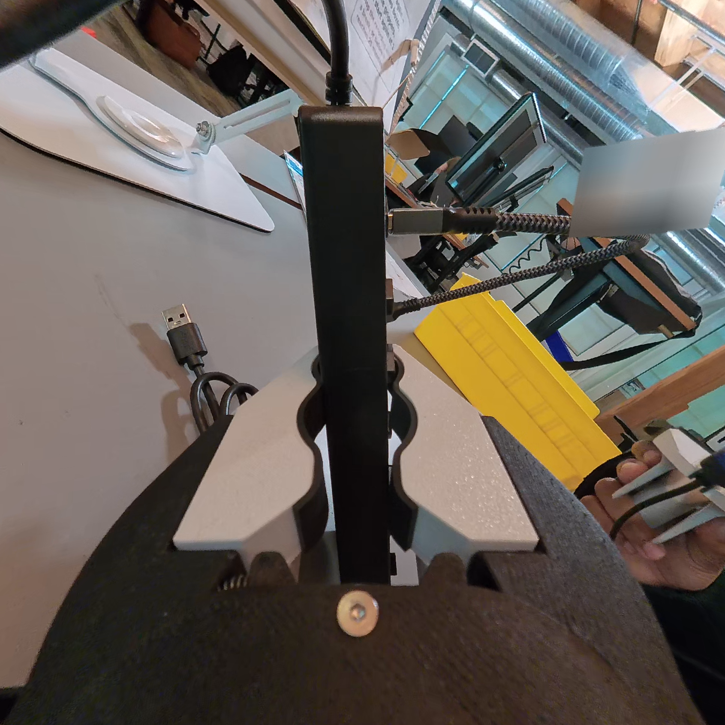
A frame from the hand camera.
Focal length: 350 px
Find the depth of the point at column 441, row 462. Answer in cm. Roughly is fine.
8 cm
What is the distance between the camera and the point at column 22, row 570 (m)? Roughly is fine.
0.09 m
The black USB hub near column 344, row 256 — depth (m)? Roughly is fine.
0.09 m
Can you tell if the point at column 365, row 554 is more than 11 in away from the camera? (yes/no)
No
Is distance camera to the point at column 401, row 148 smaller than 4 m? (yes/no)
Yes
